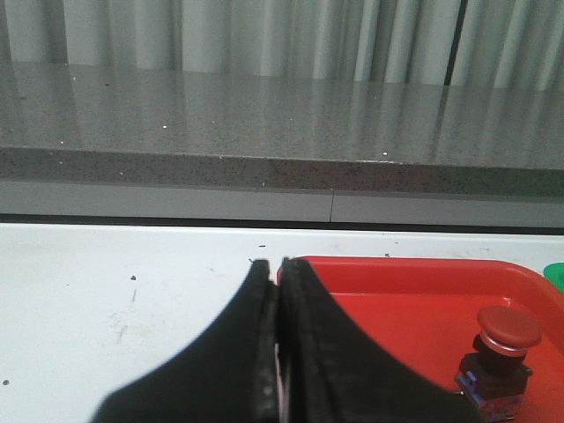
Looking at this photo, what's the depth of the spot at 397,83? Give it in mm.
Looks like 1132 mm.
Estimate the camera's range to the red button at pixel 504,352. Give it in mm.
It's roughly 275 mm from the lens.
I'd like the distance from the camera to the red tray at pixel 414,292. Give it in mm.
The red tray at pixel 414,292 sits about 429 mm away.
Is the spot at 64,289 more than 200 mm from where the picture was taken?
Yes.
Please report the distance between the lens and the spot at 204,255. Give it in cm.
The spot at 204,255 sits about 48.1 cm away.
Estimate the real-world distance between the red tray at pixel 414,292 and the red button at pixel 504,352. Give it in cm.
Just about 15.5 cm.
